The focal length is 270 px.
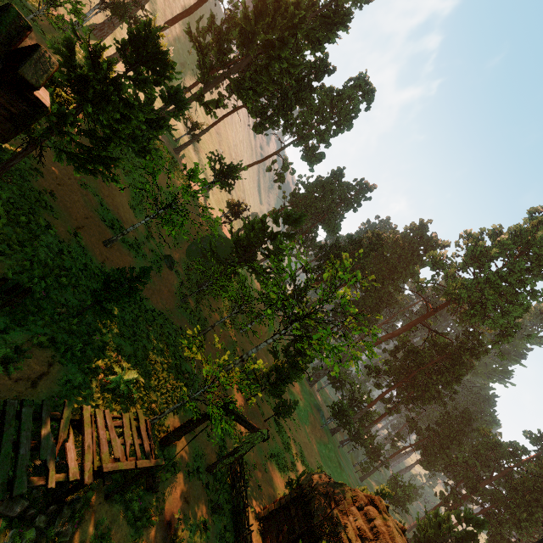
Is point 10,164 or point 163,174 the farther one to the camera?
point 163,174

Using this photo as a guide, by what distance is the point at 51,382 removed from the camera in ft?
28.6

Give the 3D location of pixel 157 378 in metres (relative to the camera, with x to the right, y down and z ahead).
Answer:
(-5.84, 5.49, 13.88)

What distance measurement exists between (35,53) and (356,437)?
53.7 m

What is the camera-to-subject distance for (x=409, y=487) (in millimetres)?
47250

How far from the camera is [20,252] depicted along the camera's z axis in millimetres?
10328

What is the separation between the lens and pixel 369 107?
140 ft

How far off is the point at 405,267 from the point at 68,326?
179 feet

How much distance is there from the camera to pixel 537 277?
4466 cm

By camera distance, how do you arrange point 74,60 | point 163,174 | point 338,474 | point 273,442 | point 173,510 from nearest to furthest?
point 74,60 < point 173,510 < point 273,442 < point 163,174 < point 338,474

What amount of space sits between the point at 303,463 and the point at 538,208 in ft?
186

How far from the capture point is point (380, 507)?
14.2m

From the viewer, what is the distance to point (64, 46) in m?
9.30

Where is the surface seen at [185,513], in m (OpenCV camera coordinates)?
(-3.56, 10.01, 11.22)

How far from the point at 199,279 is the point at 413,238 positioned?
1746 inches

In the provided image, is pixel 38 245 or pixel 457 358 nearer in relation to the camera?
pixel 38 245

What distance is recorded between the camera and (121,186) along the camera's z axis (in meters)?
11.7

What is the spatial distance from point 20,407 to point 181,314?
16274mm

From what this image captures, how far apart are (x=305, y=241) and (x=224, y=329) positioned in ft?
99.4

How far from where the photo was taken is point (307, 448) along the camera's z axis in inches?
1254

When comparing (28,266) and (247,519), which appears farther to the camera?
(247,519)

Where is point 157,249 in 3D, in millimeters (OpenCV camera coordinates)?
(-9976, -1891, 23734)

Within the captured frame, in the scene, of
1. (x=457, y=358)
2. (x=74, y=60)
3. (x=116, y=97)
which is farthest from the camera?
(x=457, y=358)
